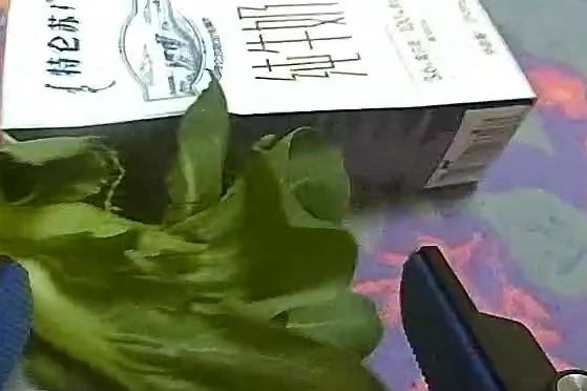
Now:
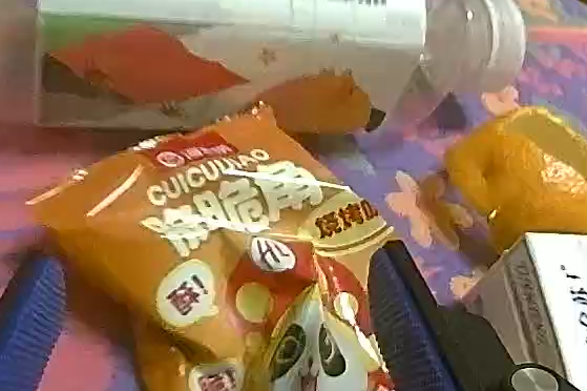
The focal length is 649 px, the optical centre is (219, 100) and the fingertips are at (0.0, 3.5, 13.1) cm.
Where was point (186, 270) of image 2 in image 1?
out of view
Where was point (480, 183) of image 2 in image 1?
out of view
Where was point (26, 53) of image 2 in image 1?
out of view
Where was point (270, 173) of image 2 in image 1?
out of view
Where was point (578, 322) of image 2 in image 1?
[45, 45]
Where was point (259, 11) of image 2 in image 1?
out of view
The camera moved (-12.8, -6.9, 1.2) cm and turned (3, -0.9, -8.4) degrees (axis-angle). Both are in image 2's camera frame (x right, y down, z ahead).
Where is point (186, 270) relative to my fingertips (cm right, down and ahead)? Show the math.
In image 1: out of view, so can't triangulate
Depth ≈ 14.5 cm
Right of the camera = (x - centre x) · depth / focal length = (186 - 219) · 14.5 / 649 = -0.7 cm
Down from the camera = (y - centre y) · depth / focal length = (270 - 100) · 14.5 / 649 = 3.8 cm
From the fingertips = (right, down, depth) - fingertips = (-0.7, 3.8, 14.5) - (0.0, 3.5, 13.1) = (-0.7, 0.3, 1.4) cm
Between the fingers? maybe
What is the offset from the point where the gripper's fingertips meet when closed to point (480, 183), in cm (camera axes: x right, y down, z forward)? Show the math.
In image 1: out of view, so can't triangulate
Depth ≈ 19.3 cm
Right of the camera ≈ 8.3 cm
Down from the camera ≈ 2.6 cm
From the fingertips = (right, down, depth) - fingertips = (8.3, 2.6, 19.3) - (0.0, 3.5, 13.1) = (8.3, -0.9, 6.2) cm
Between the fingers? no
